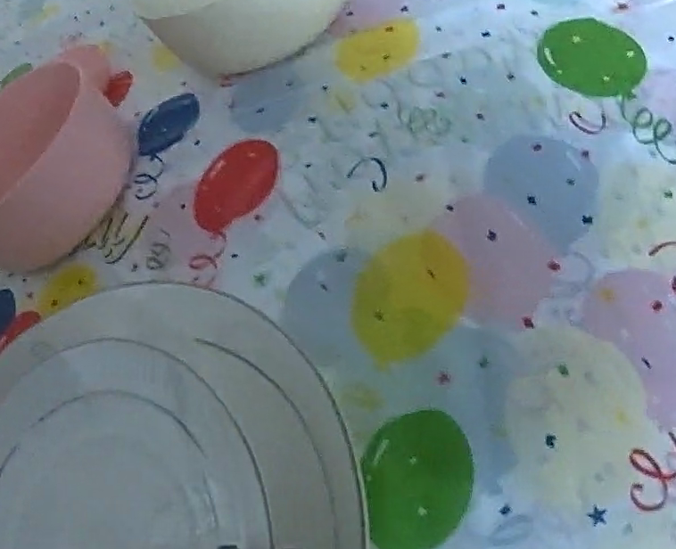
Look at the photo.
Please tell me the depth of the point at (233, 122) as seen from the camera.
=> 32.1 centimeters
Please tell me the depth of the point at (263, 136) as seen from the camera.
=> 30.7 centimeters
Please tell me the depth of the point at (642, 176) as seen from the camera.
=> 22.3 centimeters
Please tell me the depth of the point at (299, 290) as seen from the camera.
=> 25.0 centimeters
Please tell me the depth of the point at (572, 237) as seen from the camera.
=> 22.1 centimeters
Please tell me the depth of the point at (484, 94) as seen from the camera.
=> 27.0 centimeters
